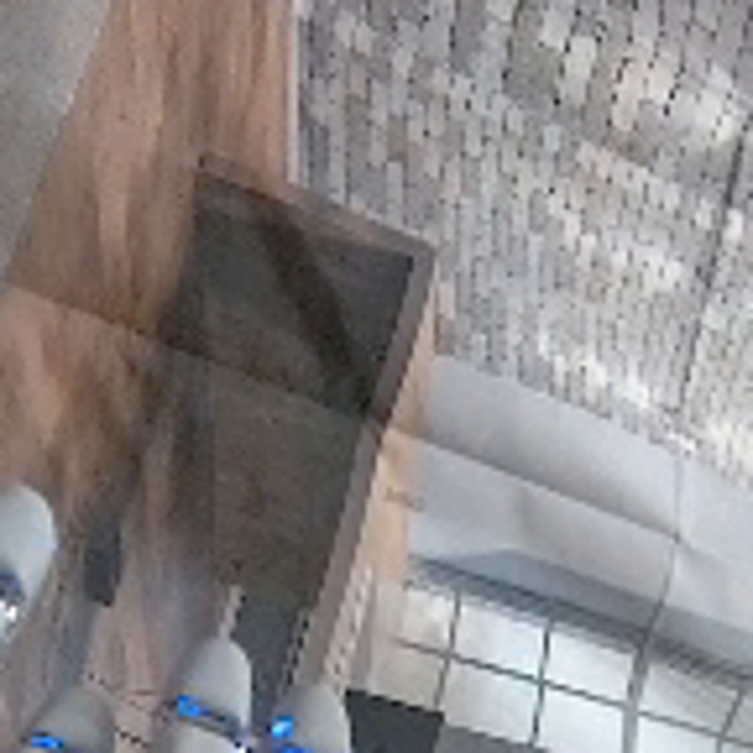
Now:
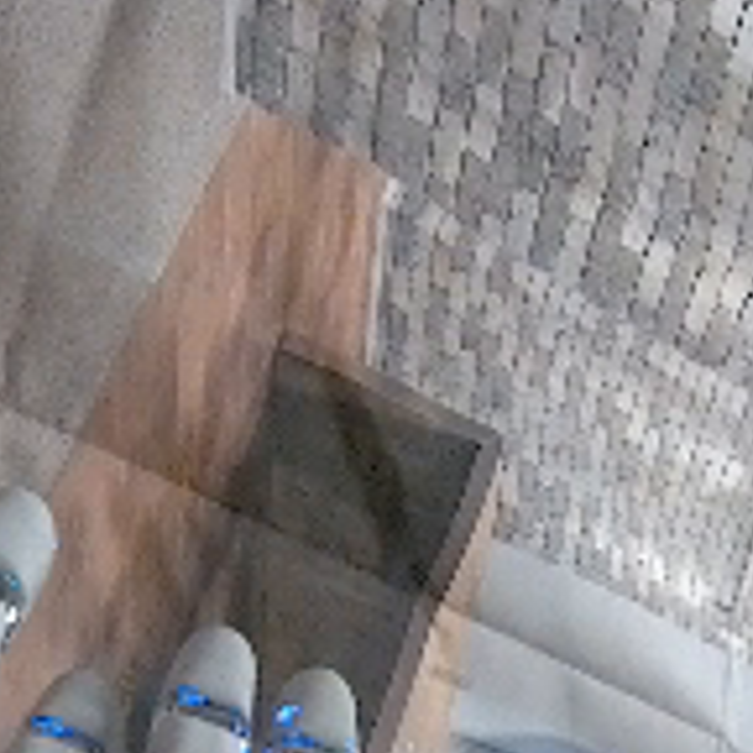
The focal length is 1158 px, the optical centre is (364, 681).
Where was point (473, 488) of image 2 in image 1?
[410, 304]
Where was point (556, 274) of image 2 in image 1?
[478, 77]
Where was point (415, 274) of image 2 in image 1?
[333, 85]
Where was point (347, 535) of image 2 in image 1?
[287, 362]
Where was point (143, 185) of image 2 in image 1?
[45, 10]
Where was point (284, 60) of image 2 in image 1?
out of view
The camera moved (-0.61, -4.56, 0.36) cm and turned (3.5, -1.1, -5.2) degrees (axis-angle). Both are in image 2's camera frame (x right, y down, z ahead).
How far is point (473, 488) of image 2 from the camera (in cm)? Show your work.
Same point in image 1: (410, 304)
Lens distortion: small, but non-square pixels can throw off triangulation
Estimated depth ≈ 58.4 cm
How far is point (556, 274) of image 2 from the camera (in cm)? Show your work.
Same point in image 1: (478, 77)
Lens distortion: small, but non-square pixels can throw off triangulation
Estimated depth ≈ 60.0 cm
